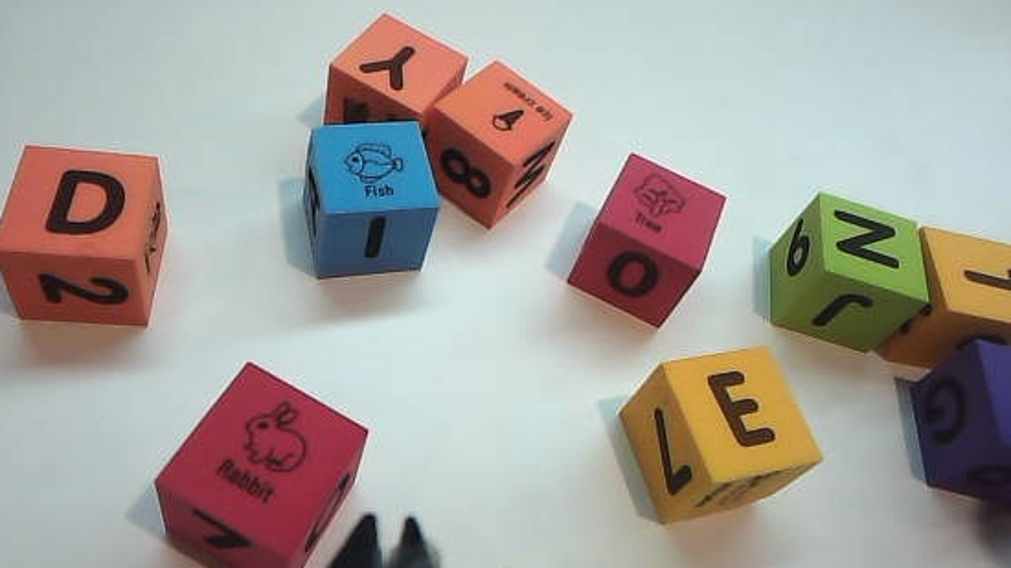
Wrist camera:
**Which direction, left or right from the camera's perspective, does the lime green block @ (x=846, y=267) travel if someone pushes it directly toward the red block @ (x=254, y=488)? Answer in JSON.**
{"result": "left"}

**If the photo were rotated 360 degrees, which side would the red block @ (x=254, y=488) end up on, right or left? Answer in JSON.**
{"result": "left"}

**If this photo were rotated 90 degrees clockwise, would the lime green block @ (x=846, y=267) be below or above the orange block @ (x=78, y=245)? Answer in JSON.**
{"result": "below"}

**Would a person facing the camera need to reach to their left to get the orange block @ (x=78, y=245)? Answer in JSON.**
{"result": "no"}

